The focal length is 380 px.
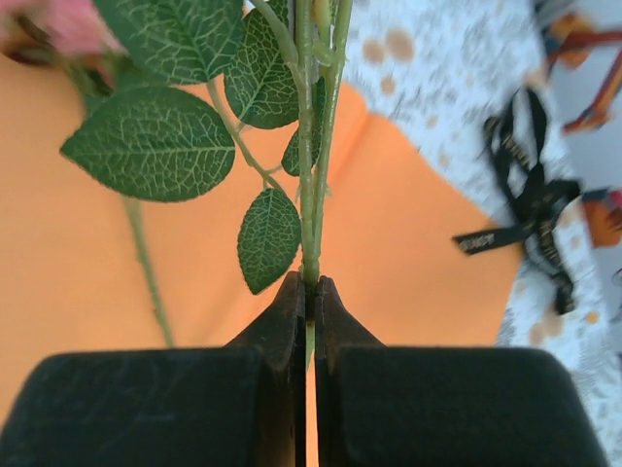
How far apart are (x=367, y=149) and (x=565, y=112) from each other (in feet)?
1.384

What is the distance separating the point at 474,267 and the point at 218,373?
0.462 meters

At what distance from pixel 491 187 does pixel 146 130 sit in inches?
17.94

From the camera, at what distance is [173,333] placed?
297 mm

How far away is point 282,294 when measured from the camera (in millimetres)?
120

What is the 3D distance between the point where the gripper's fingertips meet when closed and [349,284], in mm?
226

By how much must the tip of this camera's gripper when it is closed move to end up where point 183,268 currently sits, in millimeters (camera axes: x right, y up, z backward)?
(-100, -8, -154)

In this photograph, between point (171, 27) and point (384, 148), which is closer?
point (171, 27)

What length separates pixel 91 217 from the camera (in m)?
0.279

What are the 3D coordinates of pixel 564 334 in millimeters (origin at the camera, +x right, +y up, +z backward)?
(346, -135, -508)

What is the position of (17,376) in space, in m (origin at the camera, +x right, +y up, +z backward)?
(-0.194, -0.095, -0.253)

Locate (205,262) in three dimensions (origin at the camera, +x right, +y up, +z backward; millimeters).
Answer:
(-83, -23, -311)

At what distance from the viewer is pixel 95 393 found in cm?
3.1

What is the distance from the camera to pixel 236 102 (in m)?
0.121

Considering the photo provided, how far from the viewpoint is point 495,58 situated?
0.495 m

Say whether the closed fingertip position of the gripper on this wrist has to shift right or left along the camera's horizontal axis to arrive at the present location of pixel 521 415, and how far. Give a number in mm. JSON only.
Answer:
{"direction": "right", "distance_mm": 16}

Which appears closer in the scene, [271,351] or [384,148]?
[271,351]

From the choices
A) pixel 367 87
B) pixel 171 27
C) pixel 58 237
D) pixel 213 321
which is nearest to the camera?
pixel 171 27

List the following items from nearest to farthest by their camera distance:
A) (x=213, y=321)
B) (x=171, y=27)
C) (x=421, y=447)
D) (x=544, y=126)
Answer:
1. (x=421, y=447)
2. (x=171, y=27)
3. (x=213, y=321)
4. (x=544, y=126)

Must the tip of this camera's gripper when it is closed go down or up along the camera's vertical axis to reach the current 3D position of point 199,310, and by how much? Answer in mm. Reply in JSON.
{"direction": "down", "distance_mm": 43}

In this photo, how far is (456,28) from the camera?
46.8 centimetres

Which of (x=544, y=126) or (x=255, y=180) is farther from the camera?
(x=544, y=126)

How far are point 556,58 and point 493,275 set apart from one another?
0.393 meters

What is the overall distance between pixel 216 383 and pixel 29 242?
0.969ft

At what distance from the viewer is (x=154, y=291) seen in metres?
0.293

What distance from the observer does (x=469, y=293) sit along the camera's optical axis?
43.8cm
